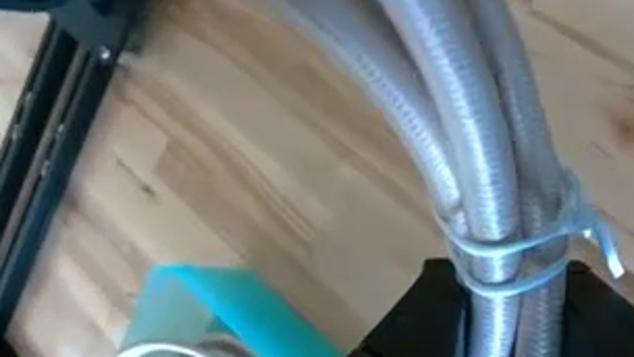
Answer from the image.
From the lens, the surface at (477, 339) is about 92 mm away.
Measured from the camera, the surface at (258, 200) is 512 mm away.
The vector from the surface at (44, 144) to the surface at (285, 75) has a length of 265 mm.
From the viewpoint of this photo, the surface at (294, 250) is 490 mm away.
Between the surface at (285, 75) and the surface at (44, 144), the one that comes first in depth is the surface at (285, 75).
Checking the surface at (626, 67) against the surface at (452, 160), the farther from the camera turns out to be the surface at (626, 67).
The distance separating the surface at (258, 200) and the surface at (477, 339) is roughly 425 mm.
